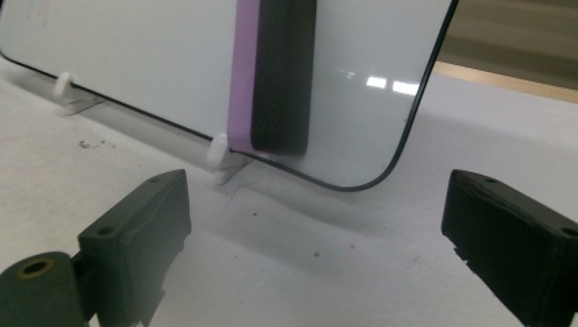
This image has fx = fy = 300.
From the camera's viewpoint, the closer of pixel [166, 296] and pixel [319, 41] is pixel [166, 296].
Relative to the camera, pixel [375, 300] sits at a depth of 15.0cm.
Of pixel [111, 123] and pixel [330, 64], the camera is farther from pixel [111, 123].
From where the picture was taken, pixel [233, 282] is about 15.5cm away.
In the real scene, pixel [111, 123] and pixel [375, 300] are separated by 24.7cm, point to point.
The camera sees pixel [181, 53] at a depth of 21.0cm.
